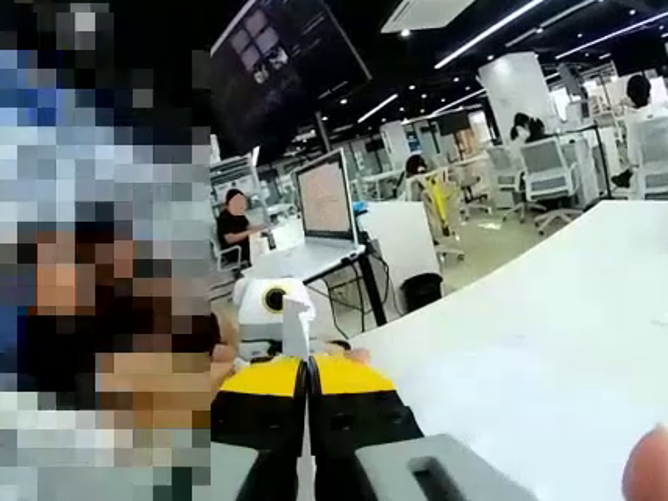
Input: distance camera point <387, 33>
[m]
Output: 3.222 metres
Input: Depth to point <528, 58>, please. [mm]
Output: 4608 millimetres
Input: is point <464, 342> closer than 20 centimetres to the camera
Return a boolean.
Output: false
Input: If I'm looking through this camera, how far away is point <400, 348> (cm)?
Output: 57.7 centimetres
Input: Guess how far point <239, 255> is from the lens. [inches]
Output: 131.5 inches
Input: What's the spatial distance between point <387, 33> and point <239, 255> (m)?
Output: 3.081 metres
